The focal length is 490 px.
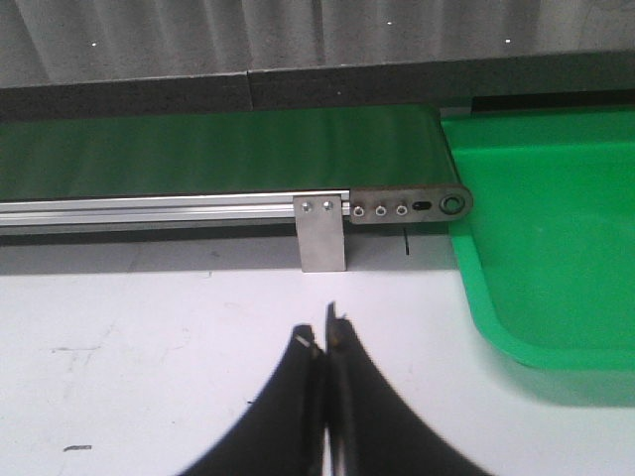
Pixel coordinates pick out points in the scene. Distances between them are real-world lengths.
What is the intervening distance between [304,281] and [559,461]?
0.192 meters

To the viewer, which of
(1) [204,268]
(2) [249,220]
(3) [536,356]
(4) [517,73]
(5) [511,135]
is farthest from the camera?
(5) [511,135]

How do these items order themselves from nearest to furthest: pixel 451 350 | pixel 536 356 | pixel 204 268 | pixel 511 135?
1. pixel 536 356
2. pixel 451 350
3. pixel 204 268
4. pixel 511 135

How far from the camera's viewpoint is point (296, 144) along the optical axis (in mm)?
393

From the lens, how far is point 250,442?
0.068m

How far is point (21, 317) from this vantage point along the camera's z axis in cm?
35.6

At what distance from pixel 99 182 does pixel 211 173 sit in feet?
0.275

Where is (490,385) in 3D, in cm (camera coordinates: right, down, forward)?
(10.0, 9.0, 27.9)

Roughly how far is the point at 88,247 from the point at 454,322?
305 millimetres

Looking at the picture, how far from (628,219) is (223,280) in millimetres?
321

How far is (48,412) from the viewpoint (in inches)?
11.32

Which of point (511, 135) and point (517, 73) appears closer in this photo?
point (517, 73)

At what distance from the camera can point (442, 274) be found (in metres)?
0.357

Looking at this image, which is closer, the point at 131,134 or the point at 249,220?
the point at 249,220

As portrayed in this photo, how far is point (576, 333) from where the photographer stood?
0.993 ft

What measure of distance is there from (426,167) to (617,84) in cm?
25.6

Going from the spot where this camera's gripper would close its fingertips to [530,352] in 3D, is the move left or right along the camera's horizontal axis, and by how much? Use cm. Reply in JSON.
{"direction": "right", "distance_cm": 11.0}

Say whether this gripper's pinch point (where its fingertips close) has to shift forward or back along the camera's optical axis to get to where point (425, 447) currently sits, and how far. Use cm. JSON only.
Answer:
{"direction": "back", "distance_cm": 5.0}

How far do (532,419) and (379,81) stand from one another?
33.4 cm

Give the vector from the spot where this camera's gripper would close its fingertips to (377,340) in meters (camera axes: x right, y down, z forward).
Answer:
(0.037, 0.041, 0.196)

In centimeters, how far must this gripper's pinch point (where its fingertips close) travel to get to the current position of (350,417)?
4.2

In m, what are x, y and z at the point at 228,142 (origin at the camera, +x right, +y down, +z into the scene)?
(-0.071, -0.070, 0.407)

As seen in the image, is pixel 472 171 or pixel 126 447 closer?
pixel 126 447

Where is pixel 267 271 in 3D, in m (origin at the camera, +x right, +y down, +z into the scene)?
(-0.036, 0.034, 0.376)

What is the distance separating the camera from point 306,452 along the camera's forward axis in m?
0.066

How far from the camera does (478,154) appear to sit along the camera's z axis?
1.650ft

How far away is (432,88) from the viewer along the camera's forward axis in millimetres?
481
